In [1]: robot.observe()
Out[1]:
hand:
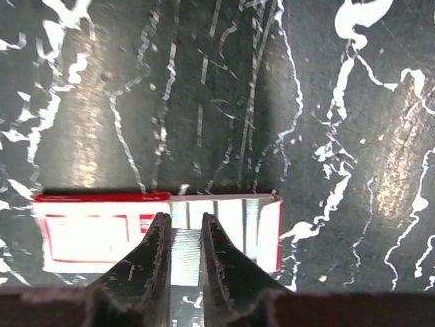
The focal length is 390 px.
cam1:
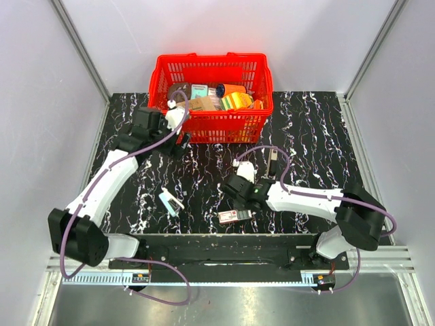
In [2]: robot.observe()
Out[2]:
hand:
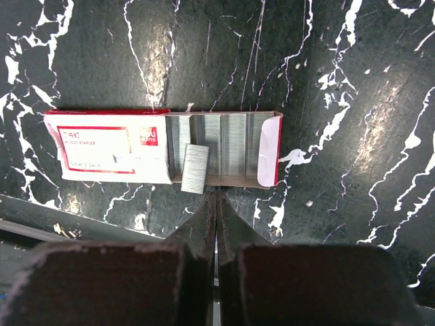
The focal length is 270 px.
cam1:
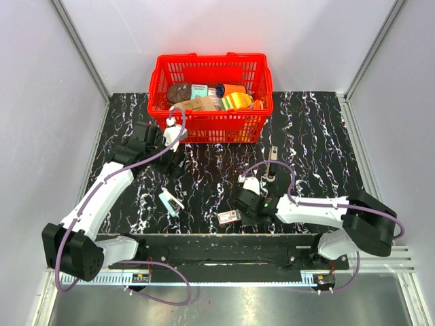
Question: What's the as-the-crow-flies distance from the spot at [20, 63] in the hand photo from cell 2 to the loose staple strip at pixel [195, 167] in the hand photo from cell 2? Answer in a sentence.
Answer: distance from the spot at [20, 63] in the hand photo from cell 2 to the loose staple strip at pixel [195, 167] in the hand photo from cell 2 is roughly 11.1 cm

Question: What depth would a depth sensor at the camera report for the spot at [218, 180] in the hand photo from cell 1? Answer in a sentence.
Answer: Looking through the camera, the spot at [218, 180] in the hand photo from cell 1 is about 19.1 cm away.

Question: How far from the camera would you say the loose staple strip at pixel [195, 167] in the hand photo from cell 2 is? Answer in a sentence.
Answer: The distance from the camera to the loose staple strip at pixel [195, 167] in the hand photo from cell 2 is 14.1 cm.

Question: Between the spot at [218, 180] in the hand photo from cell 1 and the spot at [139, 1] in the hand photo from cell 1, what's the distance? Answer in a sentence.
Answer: Going straight from the spot at [218, 180] in the hand photo from cell 1 to the spot at [139, 1] in the hand photo from cell 1 covers 8.8 cm.

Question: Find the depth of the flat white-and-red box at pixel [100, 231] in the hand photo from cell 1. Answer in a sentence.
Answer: From the lens, the flat white-and-red box at pixel [100, 231] in the hand photo from cell 1 is about 18.8 cm away.

